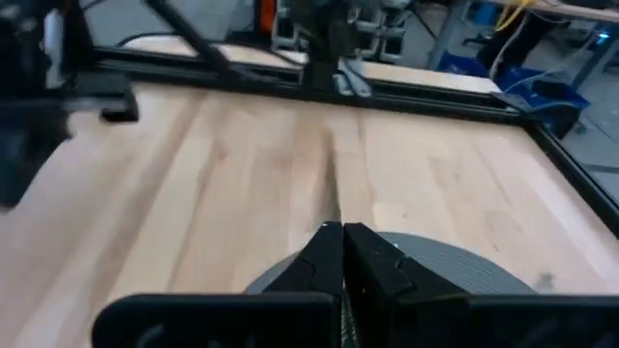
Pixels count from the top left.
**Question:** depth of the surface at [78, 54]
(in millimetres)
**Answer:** 439

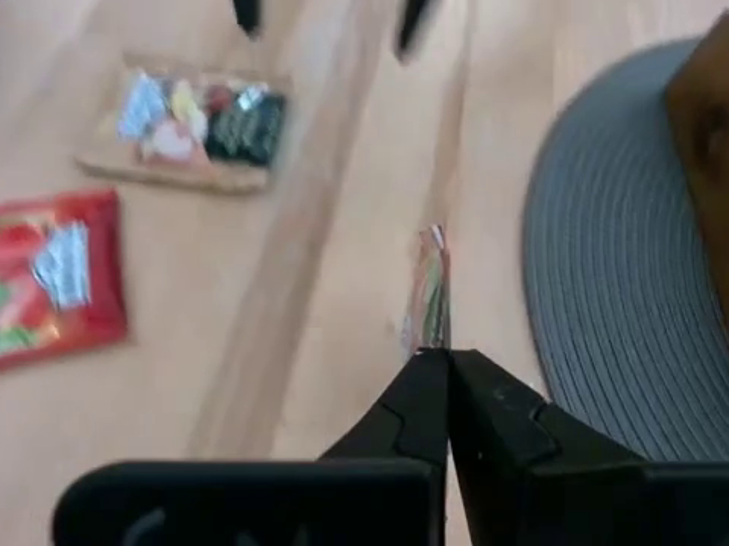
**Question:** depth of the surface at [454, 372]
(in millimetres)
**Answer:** 90

